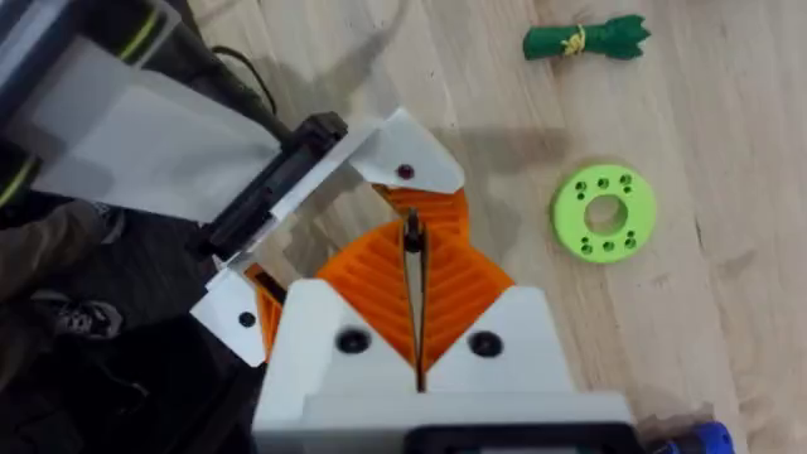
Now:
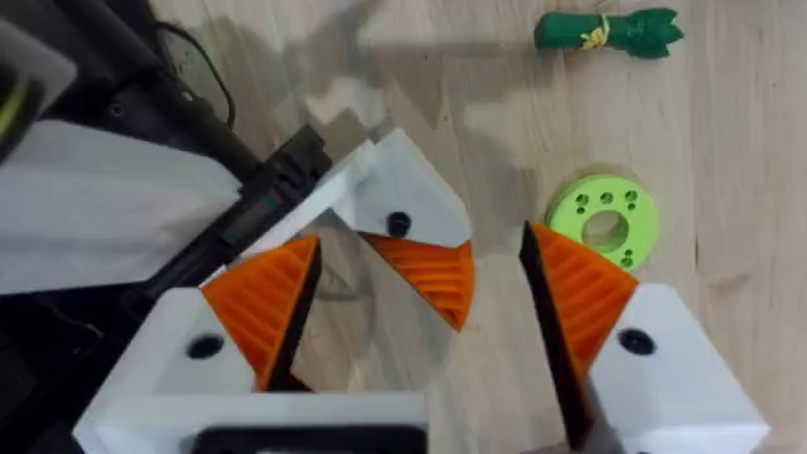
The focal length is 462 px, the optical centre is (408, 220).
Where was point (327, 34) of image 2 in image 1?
[349, 62]
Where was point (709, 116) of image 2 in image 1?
[689, 105]
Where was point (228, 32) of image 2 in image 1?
[270, 67]
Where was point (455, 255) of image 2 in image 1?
[454, 205]
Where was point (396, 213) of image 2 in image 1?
[403, 166]
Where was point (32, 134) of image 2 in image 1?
[151, 79]
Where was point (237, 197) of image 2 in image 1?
[278, 151]
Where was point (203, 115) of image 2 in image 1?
[252, 100]
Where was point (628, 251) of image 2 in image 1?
[630, 232]
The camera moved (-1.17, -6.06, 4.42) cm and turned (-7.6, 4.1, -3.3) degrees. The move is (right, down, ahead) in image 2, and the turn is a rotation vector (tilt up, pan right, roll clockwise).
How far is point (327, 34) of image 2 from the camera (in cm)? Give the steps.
In image 1: (349, 62)
Lens distortion: small
With the camera's turn undone = (349, 62) rotated by (7.6, -4.1, 3.3) degrees = (322, -17)
Parallax in y = -17 - 34 = -51 px
Pixels from centre = -17 - 220 = -237 px
Depth = (focal length × move down - pixels from centre × move ahead) / parallax = (462 × (-6.06) - (-237) × 4.42) / (-51) = (-2799.72 - (-1047.54)) / (-51) = -1752.18 / (-51) = 34.4 cm
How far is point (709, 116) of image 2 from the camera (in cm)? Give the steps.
In image 1: (689, 105)
Lens distortion: small
With the camera's turn undone = (689, 105) rotated by (7.6, -4.1, 3.3) degrees = (663, 59)
Parallax in y = 59 - 116 = -57 px
Pixels from centre = 59 - 220 = -161 px
Depth = (focal length × move down - pixels from centre × move ahead) / parallax = (462 × (-6.06) - (-161) × 4.42) / (-57) = (-2799.72 - (-711.62)) / (-57) = -2088.1 / (-57) = 36.6 cm
